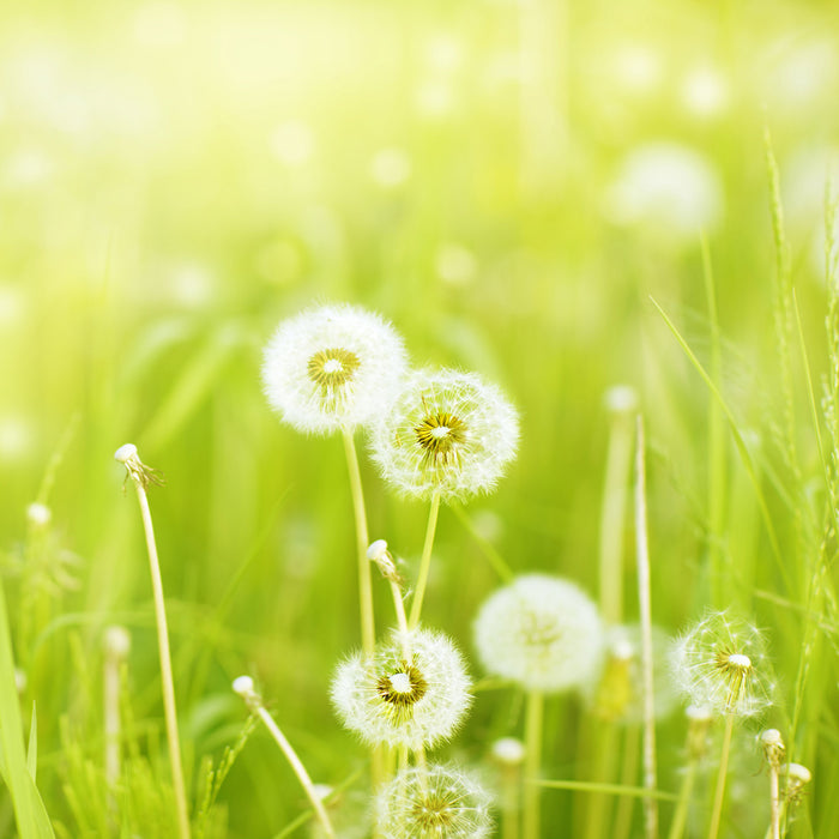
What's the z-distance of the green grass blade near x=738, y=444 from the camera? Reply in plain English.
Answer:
The estimated depth of the green grass blade near x=738, y=444 from the camera is 17.0in.
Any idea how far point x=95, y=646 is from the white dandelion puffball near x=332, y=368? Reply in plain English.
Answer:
A straight line from point x=95, y=646 to the white dandelion puffball near x=332, y=368 would be 7.7in long.
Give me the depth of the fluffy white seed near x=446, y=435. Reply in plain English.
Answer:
The range from the camera to the fluffy white seed near x=446, y=435 is 15.8in.
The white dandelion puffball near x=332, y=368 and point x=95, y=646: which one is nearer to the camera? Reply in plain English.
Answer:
Of the white dandelion puffball near x=332, y=368 and point x=95, y=646, the one in front from the camera's view is the white dandelion puffball near x=332, y=368.
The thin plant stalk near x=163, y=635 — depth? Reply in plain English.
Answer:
The estimated depth of the thin plant stalk near x=163, y=635 from the camera is 15.4in.
